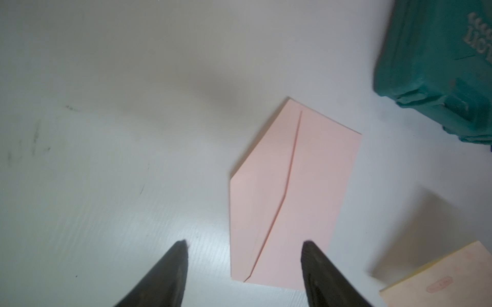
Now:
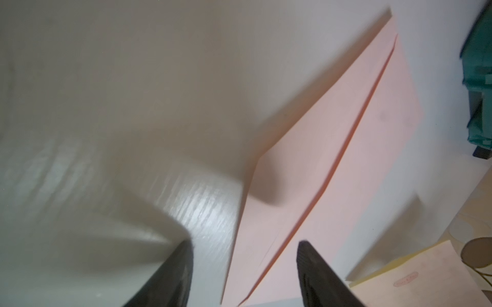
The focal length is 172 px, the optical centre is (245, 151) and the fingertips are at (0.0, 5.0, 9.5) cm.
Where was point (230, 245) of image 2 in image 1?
[227, 237]
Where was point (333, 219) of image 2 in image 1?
[308, 219]
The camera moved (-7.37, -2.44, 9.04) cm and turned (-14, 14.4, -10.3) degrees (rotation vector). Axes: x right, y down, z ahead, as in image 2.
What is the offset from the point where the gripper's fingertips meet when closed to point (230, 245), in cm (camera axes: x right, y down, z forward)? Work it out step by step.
Same point in image 1: (227, 237)
Lens distortion: small
Corrected for the turn = (227, 237) rotated by (14, -14.4, 10.3) degrees = (173, 185)
Disparity in y = 185 - 245 = -60 px
Pixels from centre = 185 - 151 = 34 px
Depth = (focal length * move down - pixels from centre * move ahead) / disparity = (172 * (-2.44) - 34 * 9.04) / (-60) = (-419.68 - 307.36) / (-60) = -727.04 / (-60) = 12.1 cm
Right of the camera ≈ -1.0 cm
Down from the camera ≈ 6.2 cm
From the fingertips = (right, down, depth) - fingertips = (-1.0, 6.2, 12.1) - (0.0, 5.0, 9.5) = (-1.0, 1.2, 2.6) cm
Is that point where the fingertips would close? no
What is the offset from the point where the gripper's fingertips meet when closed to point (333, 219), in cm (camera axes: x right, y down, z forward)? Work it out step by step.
Same point in image 1: (308, 219)
Lens distortion: small
Corrected for the turn = (308, 219) rotated by (14, -14.4, 10.3) degrees = (252, 177)
Disparity in x = 252 - 333 = -81 px
Pixels from centre = 252 - 245 = 7 px
Depth = (focal length * move right - pixels from centre * move ahead) / disparity = (172 * (-7.37) - 7 * 9.04) / (-81) = (-1267.64 - 63.28) / (-81) = -1330.92 / (-81) = 16.4 cm
Right of the camera ≈ 8.4 cm
Down from the camera ≈ 6.1 cm
From the fingertips = (right, down, depth) - fingertips = (8.4, 6.1, 16.4) - (0.0, 5.0, 9.5) = (8.4, 1.1, 6.9) cm
Is that point where the fingertips would close? no
